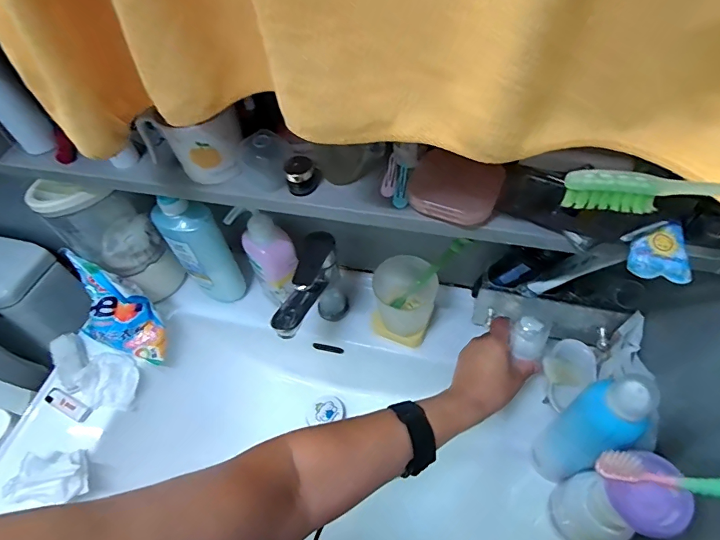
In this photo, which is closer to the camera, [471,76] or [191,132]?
[471,76]

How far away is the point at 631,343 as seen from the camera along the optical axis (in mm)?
497

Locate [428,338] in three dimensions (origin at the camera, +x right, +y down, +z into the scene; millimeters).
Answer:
(107, 107, 670)

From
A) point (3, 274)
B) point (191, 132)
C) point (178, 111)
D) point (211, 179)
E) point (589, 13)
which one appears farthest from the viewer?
point (3, 274)

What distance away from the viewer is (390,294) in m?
0.621

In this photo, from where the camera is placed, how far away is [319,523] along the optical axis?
360 mm

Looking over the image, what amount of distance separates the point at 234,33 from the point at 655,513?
0.494m

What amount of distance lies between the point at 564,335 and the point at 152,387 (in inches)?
24.63

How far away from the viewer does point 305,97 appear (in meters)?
0.257

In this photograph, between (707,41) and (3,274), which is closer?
(707,41)

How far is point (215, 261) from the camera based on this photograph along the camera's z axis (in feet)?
2.131

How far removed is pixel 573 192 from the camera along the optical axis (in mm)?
201

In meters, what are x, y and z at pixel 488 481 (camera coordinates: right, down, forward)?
(0.174, 0.287, 0.583)

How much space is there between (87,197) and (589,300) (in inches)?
25.49

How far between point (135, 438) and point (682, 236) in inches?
29.46

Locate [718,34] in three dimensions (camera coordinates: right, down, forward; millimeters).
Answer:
(178, -117, 213)

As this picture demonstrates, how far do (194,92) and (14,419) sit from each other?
0.644m

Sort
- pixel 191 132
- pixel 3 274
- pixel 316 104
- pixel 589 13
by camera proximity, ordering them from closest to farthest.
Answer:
pixel 589 13, pixel 316 104, pixel 191 132, pixel 3 274

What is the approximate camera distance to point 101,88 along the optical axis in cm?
31.8

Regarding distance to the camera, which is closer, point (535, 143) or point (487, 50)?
point (487, 50)

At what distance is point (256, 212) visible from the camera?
586 millimetres

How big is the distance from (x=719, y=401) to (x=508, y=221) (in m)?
0.229

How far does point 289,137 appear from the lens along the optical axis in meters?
0.447
